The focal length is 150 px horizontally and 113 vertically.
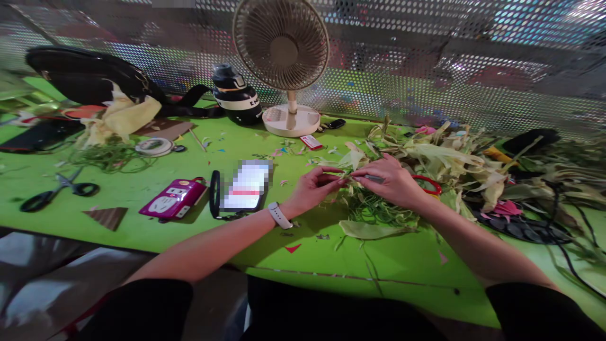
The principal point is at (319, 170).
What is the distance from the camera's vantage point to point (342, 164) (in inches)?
15.96

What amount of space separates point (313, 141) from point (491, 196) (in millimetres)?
475

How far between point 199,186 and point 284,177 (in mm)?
184

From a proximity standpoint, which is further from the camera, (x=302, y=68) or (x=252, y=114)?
(x=252, y=114)

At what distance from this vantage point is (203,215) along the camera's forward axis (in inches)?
11.94

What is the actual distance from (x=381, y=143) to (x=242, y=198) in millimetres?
444

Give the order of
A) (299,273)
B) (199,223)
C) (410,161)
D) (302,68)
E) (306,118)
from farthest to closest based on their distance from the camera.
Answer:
1. (306,118)
2. (410,161)
3. (302,68)
4. (199,223)
5. (299,273)

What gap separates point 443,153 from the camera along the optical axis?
0.343 meters

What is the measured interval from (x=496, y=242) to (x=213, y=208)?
1.610ft

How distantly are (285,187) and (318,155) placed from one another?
156mm

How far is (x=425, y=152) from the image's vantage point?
0.358 meters

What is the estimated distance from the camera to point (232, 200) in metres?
0.326

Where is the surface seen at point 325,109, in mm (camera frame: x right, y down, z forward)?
(21, -303, 555)

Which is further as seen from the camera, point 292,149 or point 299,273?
point 292,149

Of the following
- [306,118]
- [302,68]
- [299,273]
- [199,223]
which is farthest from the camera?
[306,118]

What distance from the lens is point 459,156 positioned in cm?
33.0

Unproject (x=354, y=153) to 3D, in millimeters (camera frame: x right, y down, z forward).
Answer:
(92, -58, 393)

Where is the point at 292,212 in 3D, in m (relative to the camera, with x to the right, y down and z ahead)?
(-0.046, 0.095, 0.253)

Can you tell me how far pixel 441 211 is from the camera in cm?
21.6

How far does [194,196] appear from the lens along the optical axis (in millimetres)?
316

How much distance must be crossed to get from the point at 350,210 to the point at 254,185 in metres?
0.272

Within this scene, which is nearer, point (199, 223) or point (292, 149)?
point (199, 223)

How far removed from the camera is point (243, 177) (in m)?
0.407
